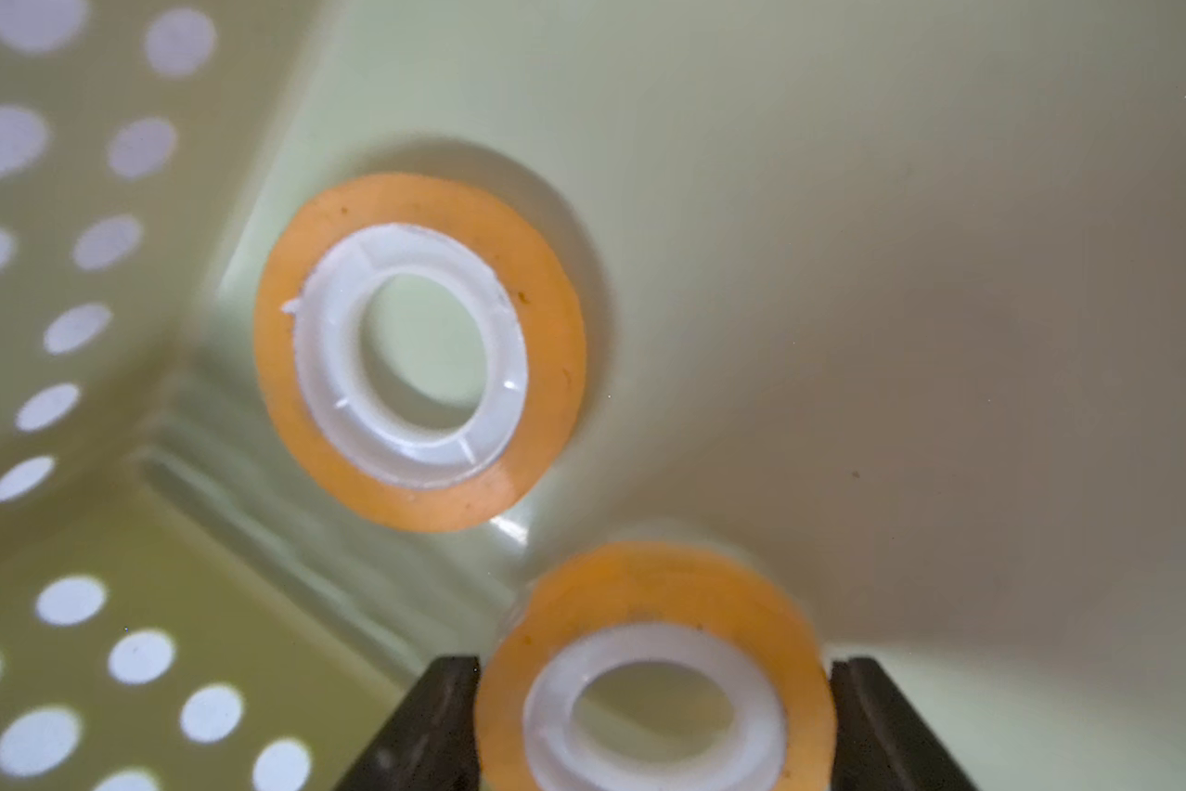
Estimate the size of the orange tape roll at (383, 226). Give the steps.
Real size ~ 5.5 cm
Edge pixels: (419, 175), (419, 531)
Apparent size = 531 - 175 = 356 px
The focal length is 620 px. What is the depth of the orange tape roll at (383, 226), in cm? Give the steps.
Distance = focal length * real size / apparent size = 620 * 5.5 / 356 = 9.6 cm
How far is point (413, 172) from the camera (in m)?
0.102
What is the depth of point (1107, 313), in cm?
9.1
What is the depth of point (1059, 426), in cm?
9.7
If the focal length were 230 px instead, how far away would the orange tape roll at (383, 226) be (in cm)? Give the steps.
Distance = focal length * real size / apparent size = 230 * 5.5 / 356 = 3.6 cm
